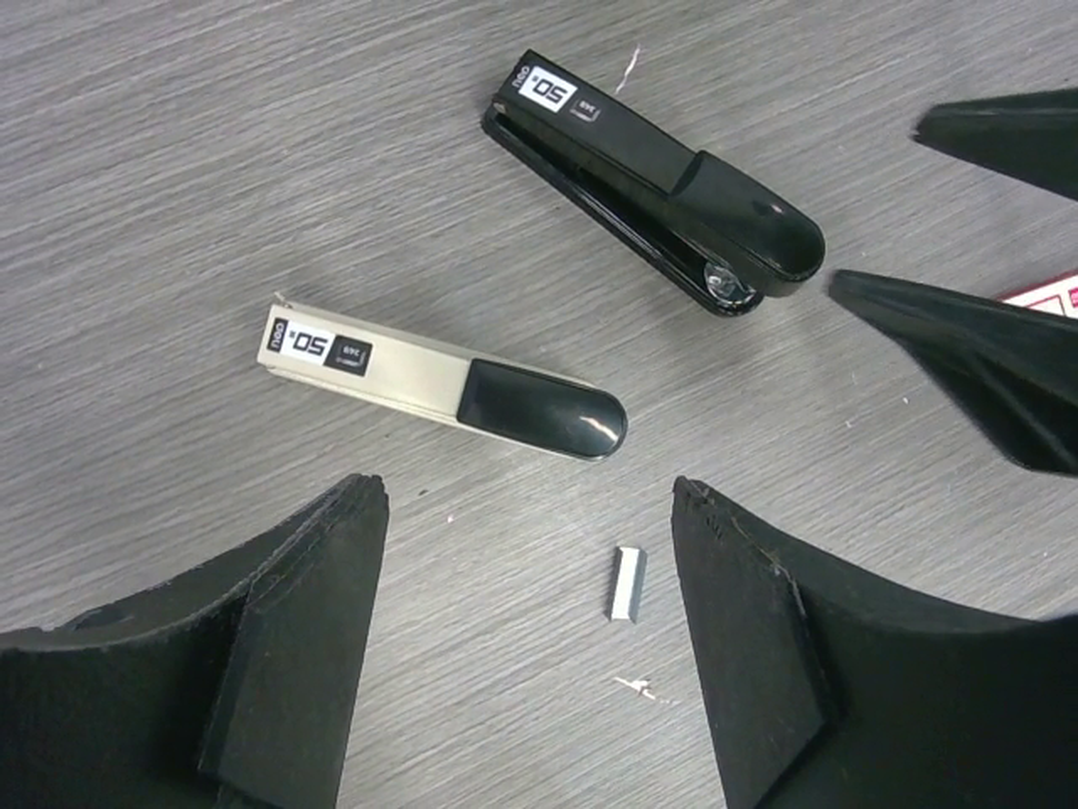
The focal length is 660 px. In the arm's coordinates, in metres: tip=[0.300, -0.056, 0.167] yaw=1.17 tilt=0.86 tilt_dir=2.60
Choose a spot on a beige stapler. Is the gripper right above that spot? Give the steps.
Beige stapler: at (447, 380)
Where the gripper would land: (475, 438)
Error right in the image ~ -0.014 m
Error up in the image ~ 0.026 m
Image right, in the arm's axes = (cos(yaw), sin(yaw)) = (cos(1.17), sin(1.17)) = (0.390, 0.921)
Image up, in the arm's axes = (-sin(yaw), cos(yaw)) = (-0.921, 0.390)
Move = error right * image right + error up * image up = -0.014 * (0.390, 0.921) + 0.026 * (-0.921, 0.390) = (-0.029, -0.003) m
New position = tip + move = (0.300, -0.056) + (-0.029, -0.003) = (0.271, -0.059) m
Distance to move = sqrt((-0.029)**2 + (-0.003)**2) = 0.029 m
Lined up (within 0.02 m)? 0.029 >= 0.02, so no
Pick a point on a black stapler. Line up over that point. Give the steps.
Black stapler: at (657, 186)
Where the gripper would land: (475, 438)
Error right in the image ~ 0.065 m
Error up in the image ~ 0.100 m
Image right, in the arm's axes = (cos(yaw), sin(yaw)) = (cos(1.17), sin(1.17)) = (0.390, 0.921)
Image up, in the arm's axes = (-sin(yaw), cos(yaw)) = (-0.921, 0.390)
Move = error right * image right + error up * image up = 0.065 * (0.390, 0.921) + 0.100 * (-0.921, 0.390) = (-0.067, 0.099) m
New position = tip + move = (0.300, -0.056) + (-0.067, 0.099) = (0.233, 0.043) m
Distance to move = sqrt((-0.067)**2 + 0.099**2) = 0.120 m
Lined up to begin with (within 0.02 m)? 0.120 >= 0.02, so no
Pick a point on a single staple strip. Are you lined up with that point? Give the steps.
Single staple strip: at (627, 582)
Where the gripper would land: (475, 438)
Error right in the image ~ 0.072 m
Error up in the image ~ -0.069 m
Image right, in the arm's axes = (cos(yaw), sin(yaw)) = (cos(1.17), sin(1.17)) = (0.390, 0.921)
Image up, in the arm's axes = (-sin(yaw), cos(yaw)) = (-0.921, 0.390)
Move = error right * image right + error up * image up = 0.072 * (0.390, 0.921) + (-0.069) * (-0.921, 0.390) = (0.092, 0.039) m
New position = tip + move = (0.300, -0.056) + (0.092, 0.039) = (0.392, -0.017) m
Distance to move = sqrt(0.092**2 + 0.039**2) = 0.100 m
Lined up (within 0.02 m)? 0.100 >= 0.02, so no
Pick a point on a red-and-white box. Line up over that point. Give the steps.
Red-and-white box: at (1048, 289)
Where the gripper would land: (475, 438)
Error right in the image ~ 0.293 m
Error up in the image ~ 0.074 m
Image right, in the arm's axes = (cos(yaw), sin(yaw)) = (cos(1.17), sin(1.17)) = (0.390, 0.921)
Image up, in the arm's axes = (-sin(yaw), cos(yaw)) = (-0.921, 0.390)
Move = error right * image right + error up * image up = 0.293 * (0.390, 0.921) + 0.074 * (-0.921, 0.390) = (0.046, 0.299) m
New position = tip + move = (0.300, -0.056) + (0.046, 0.299) = (0.346, 0.243) m
Distance to move = sqrt(0.046**2 + 0.299**2) = 0.303 m
Lined up to begin with (within 0.02 m)? 0.303 >= 0.02, so no
